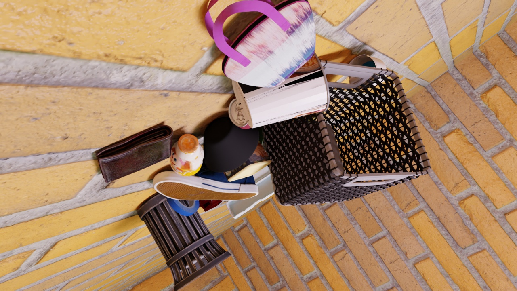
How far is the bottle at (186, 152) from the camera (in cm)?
68.6
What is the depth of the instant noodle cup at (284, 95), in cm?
59.5
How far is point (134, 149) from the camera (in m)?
0.586
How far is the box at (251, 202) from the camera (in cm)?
127.7
